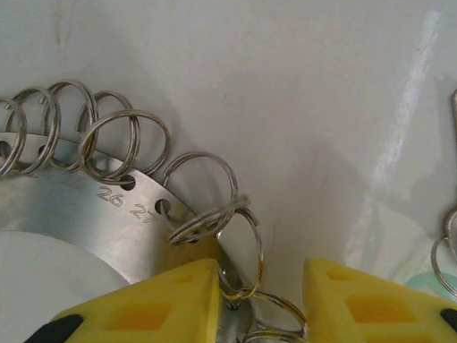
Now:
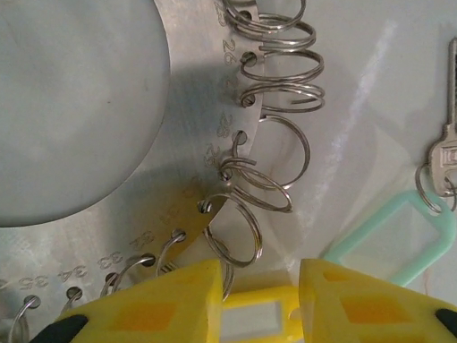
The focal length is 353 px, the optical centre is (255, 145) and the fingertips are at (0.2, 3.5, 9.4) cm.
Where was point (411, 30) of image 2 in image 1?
[403, 92]
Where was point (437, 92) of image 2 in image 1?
[445, 154]
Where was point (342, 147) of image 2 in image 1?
[345, 233]
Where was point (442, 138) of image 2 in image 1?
out of view
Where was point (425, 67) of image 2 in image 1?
[425, 129]
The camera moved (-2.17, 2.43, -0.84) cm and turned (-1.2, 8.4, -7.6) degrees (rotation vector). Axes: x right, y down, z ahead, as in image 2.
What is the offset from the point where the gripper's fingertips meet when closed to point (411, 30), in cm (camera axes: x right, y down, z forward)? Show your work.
Same point in image 1: (403, 92)
Lens distortion: small
Without the rotation = (403, 92) rotated by (1.2, -8.4, 7.6) degrees = (352, 103)
Parallax in y = 103 - 30 = 73 px
Pixels from centre = 103 - 145 = -42 px
Depth = (focal length · move down - pixels from centre · move ahead) / parallax = (353 · 2.43 - (-42) · (-0.84)) / 73 = (857.79 - 35.28) / 73 = 822.51 / 73 = 11.3 cm
Right of the camera = (x - centre x) · depth / focal length = (411 - 255) · 11.3 / 353 = 5.0 cm
Down from the camera = (y - centre y) · depth / focal length = (30 - 145) · 11.3 / 353 = -3.7 cm
From the fingertips = (right, down, depth) - fingertips = (5.0, -3.7, 11.3) - (0.2, 3.5, 9.4) = (4.8, -7.2, 1.9) cm
Would the fingertips close on that exact spot? no
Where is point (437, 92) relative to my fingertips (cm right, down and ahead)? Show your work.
Same point in image 1: (445, 154)
Lens distortion: small
Without the rotation = (445, 154) rotated by (1.2, -8.4, 7.6) degrees = (381, 166)
Parallax in y = 166 - 92 = 74 px
Pixels from centre = 166 - 145 = 21 px
Depth = (focal length · move down - pixels from centre · move ahead) / parallax = (353 · 2.43 - 21 · (-0.84)) / 74 = (857.79 - (-17.64)) / 74 = 875.43 / 74 = 11.8 cm
Right of the camera = (x - centre x) · depth / focal length = (437 - 255) · 11.8 / 353 = 6.1 cm
Down from the camera = (y - centre y) · depth / focal length = (92 - 145) · 11.8 / 353 = -1.8 cm
From the fingertips = (right, down, depth) - fingertips = (6.1, -1.8, 11.8) - (0.2, 3.5, 9.4) = (5.9, -5.3, 2.4) cm
Would the fingertips close on that exact spot? no
